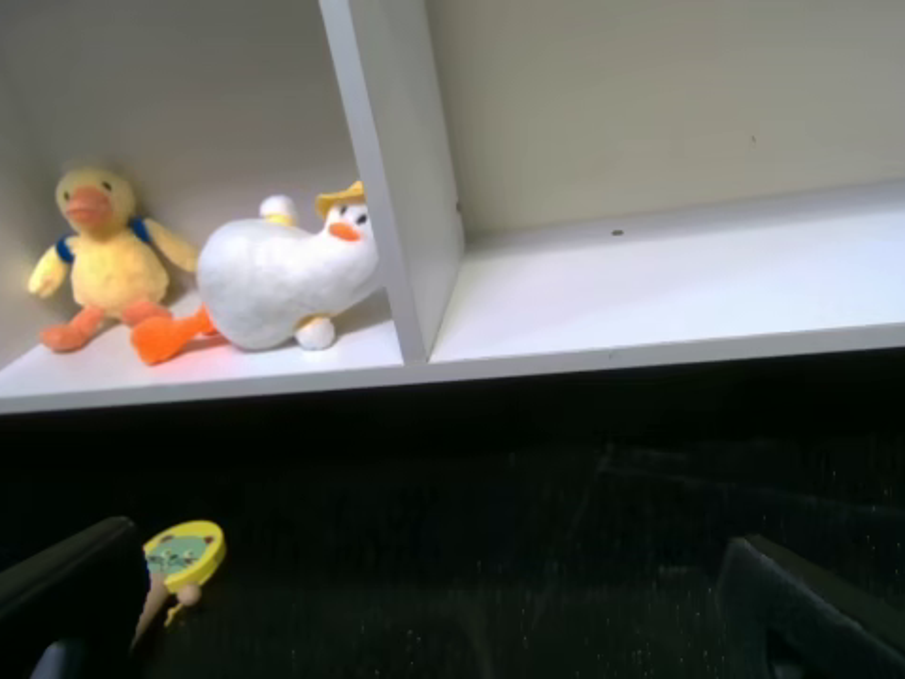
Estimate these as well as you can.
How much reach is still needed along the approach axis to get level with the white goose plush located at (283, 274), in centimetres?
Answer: 24.3
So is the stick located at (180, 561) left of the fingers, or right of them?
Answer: left
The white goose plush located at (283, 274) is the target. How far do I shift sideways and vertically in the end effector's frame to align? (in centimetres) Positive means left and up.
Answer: (+9.1, -5.3)
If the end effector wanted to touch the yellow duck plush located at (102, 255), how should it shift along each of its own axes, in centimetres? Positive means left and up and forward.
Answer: (+24.7, -7.7, +33.8)
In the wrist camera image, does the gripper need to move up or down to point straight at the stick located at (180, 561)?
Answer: down
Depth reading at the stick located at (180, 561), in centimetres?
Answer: 33.3
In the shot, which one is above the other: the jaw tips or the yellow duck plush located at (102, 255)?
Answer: the yellow duck plush located at (102, 255)
